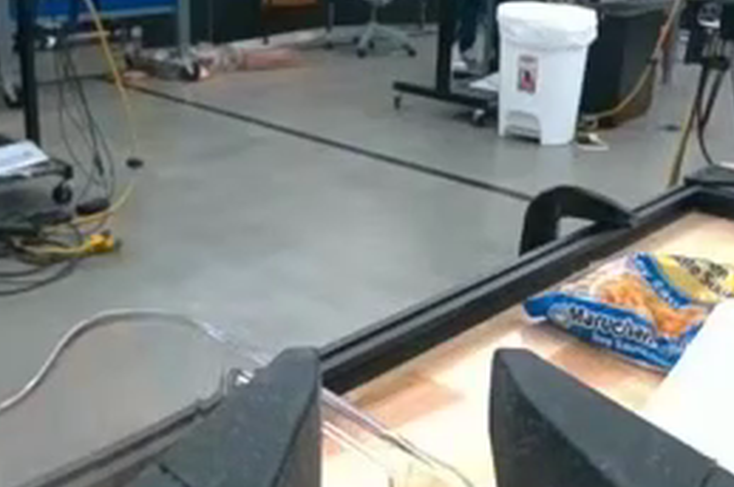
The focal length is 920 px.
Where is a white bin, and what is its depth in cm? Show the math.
Position in the image: (548, 29)
Opposite edges: (503, 73), (582, 73)
Size in the image = 582 - 503 = 79 px
True size ≈ 37.5 cm
Depth = focal length · true size / size in the image = 920 · 37.5 / 79 = 436.7 cm
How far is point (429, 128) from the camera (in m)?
4.506
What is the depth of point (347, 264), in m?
2.916
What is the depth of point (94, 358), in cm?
223.6
